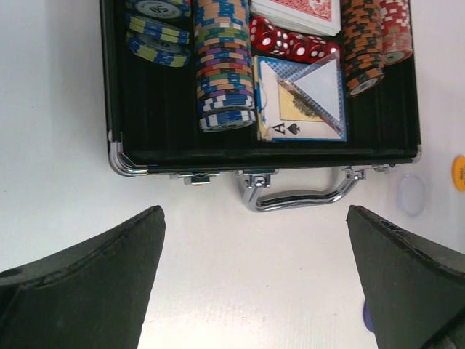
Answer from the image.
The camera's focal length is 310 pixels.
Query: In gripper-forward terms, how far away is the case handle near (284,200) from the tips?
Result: around 75 mm
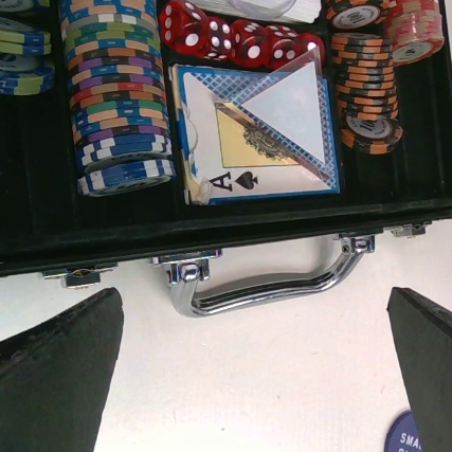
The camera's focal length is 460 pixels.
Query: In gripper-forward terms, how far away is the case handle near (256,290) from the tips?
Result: around 60 mm
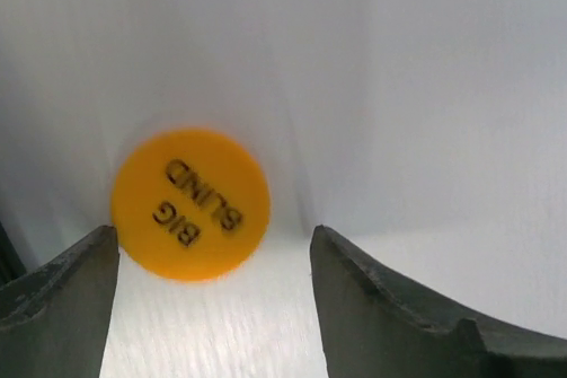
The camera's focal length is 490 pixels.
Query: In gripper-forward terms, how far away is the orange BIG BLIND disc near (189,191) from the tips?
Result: around 7 mm
